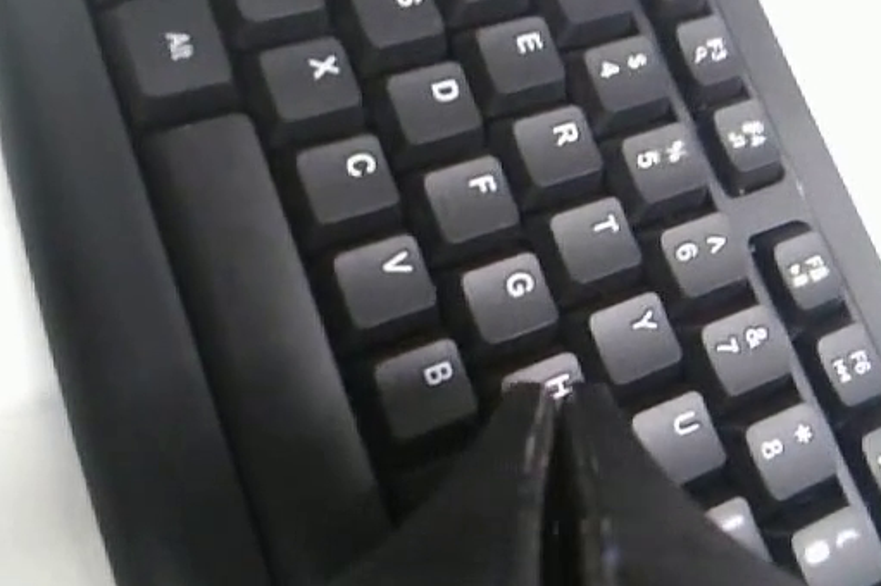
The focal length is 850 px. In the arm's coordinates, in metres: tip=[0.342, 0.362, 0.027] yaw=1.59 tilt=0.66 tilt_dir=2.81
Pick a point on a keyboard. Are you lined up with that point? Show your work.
Keyboard: pixel (374, 152)
Spot straight below the gripper: (517, 486)
Offset right in the picture: about -0.027 m
Offset up in the picture: about 0.056 m
Picture right, in the arm's axes = (cos(yaw), sin(yaw)) = (cos(1.59), sin(1.59)) = (-0.019, 1.000)
Picture up, in the arm's axes = (-sin(yaw), cos(yaw)) = (-1.000, -0.019)
Move = offset right * picture right + offset up * picture up = -0.027 * (-0.019, 1.000) + 0.056 * (-1.000, -0.019) = (-0.055, -0.028) m
Target = tip + move = (0.342, 0.362) + (-0.055, -0.028) = (0.287, 0.334) m
Length of the move = sqrt((-0.055)^2 + (-0.028)^2) = 0.062 m
Lined up (within 0.02 m)? 0.062 >= 0.02, so no
